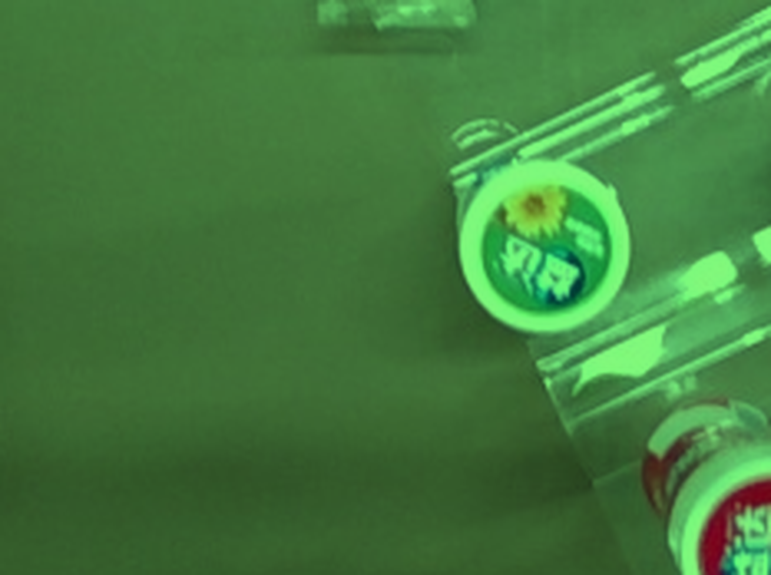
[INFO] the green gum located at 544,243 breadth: 5.6 cm
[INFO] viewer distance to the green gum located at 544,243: 41.2 cm
